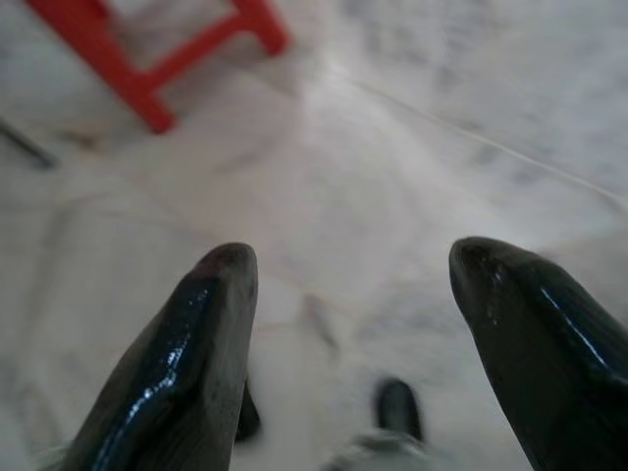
Operator: What's the camera depth reading for the red stool at (x=138, y=86) in mm?
Robot: roughly 713 mm
Operator: How far is the red stool at (x=138, y=86) from point (x=369, y=336) in mm?
Robot: roughly 596 mm
Operator: Relative to point (x=497, y=298), how far back does point (x=427, y=284) sit in mm?
Robot: roughly 568 mm
